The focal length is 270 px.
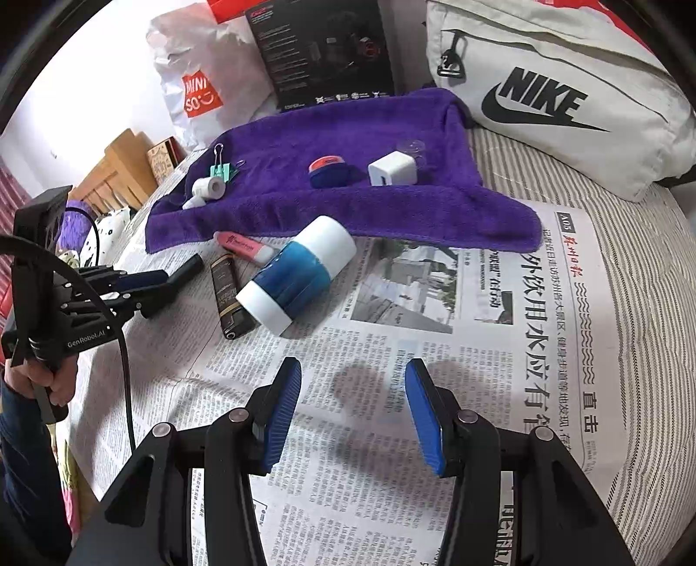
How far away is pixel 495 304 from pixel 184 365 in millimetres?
212

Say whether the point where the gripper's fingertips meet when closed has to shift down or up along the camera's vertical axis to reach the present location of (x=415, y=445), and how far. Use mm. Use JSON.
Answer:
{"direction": "down", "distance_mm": 33}

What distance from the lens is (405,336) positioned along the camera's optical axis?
5.76 inches

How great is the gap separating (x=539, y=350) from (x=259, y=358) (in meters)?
0.166

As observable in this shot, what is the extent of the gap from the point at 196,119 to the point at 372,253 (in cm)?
44.2

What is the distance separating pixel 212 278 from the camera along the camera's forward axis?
7.71 inches

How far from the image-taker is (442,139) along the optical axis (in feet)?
0.766

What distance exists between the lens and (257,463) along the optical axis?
0.062 metres

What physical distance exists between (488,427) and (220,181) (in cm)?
33.0

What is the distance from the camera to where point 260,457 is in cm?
6.3

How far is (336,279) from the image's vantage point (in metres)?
0.179

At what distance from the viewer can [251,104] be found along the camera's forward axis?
1.177 feet

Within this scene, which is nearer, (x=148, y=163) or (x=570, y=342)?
(x=570, y=342)

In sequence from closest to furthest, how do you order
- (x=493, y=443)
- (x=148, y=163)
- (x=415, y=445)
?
(x=493, y=443)
(x=415, y=445)
(x=148, y=163)

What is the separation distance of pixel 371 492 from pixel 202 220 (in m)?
0.251

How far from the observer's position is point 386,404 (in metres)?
0.126

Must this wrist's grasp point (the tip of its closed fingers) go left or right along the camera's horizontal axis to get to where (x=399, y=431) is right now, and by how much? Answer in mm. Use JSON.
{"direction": "right", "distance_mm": 21}

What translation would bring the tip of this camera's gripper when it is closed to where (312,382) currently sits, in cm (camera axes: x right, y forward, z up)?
(-2.4, 1.2, -1.1)

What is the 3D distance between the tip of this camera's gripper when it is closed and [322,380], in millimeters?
24

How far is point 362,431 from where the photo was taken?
12.0cm

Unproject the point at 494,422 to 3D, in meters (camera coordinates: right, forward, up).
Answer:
(0.069, 0.108, -0.062)

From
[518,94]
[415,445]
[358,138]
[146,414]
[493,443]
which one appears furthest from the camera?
[358,138]

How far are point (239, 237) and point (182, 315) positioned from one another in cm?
8.2

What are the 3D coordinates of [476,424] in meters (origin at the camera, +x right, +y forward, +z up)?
(0.038, 0.070, -0.040)

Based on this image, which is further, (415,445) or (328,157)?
(328,157)

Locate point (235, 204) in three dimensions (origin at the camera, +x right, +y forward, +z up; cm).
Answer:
(-9.6, 19.3, 7.4)

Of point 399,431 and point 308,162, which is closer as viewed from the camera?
point 399,431
